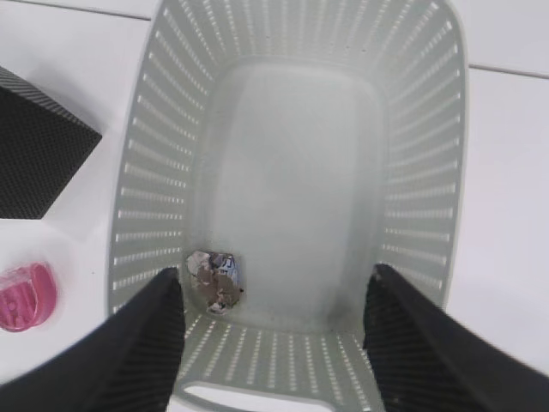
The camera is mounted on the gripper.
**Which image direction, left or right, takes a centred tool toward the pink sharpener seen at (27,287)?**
Left.

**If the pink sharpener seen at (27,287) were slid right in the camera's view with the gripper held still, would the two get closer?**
Yes.

